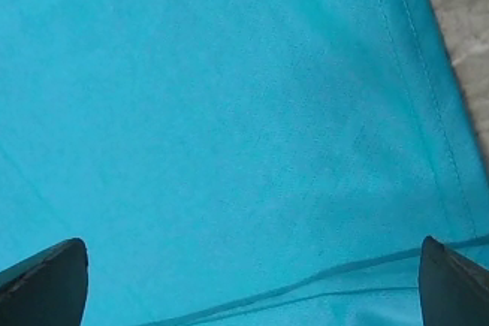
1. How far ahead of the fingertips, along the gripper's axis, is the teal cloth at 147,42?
0.124 m
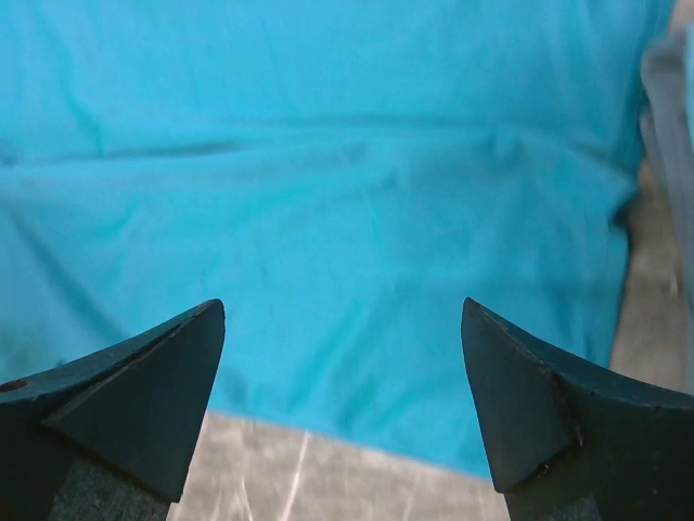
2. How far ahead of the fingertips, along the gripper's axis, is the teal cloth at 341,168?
0.121 m
